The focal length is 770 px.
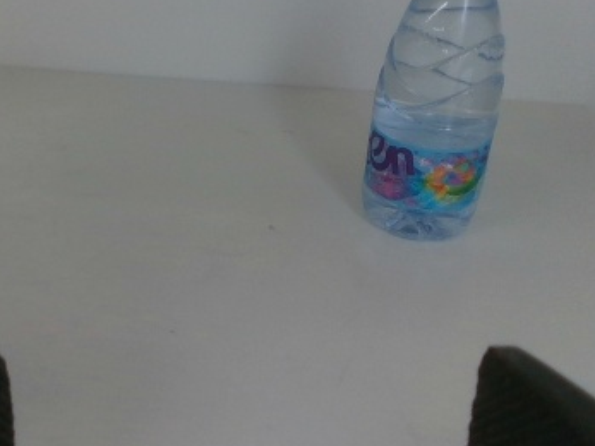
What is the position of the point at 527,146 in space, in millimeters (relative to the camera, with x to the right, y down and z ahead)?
(159, -54, 566)

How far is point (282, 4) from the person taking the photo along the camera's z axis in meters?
0.595

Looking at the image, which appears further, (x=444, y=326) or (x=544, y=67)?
(x=544, y=67)

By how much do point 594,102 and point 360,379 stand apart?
37.6 cm

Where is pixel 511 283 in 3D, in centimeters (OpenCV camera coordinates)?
(11.1, 3.1, 42.5)

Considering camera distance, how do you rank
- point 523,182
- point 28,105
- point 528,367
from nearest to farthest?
point 528,367, point 523,182, point 28,105

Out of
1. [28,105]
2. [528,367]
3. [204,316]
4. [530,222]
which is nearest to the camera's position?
[528,367]

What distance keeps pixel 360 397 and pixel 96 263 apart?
15.8 centimetres

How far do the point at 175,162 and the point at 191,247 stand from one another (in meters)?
0.101

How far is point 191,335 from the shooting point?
0.367 m

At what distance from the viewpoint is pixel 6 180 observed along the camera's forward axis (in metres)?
0.473

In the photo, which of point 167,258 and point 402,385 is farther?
point 167,258

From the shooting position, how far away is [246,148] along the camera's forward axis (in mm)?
533

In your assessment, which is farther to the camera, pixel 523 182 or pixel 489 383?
pixel 523 182

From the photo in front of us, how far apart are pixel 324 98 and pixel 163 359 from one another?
32.0 centimetres

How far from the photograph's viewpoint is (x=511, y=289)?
422 millimetres

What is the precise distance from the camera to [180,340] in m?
0.363

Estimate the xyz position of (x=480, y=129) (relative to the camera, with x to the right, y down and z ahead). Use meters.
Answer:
(0.093, -0.048, 0.413)

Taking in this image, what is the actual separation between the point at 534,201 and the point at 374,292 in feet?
0.486

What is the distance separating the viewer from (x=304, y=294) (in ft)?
1.319

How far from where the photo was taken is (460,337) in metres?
0.384

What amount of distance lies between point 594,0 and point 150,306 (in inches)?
15.87

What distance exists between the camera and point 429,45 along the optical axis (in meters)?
0.391
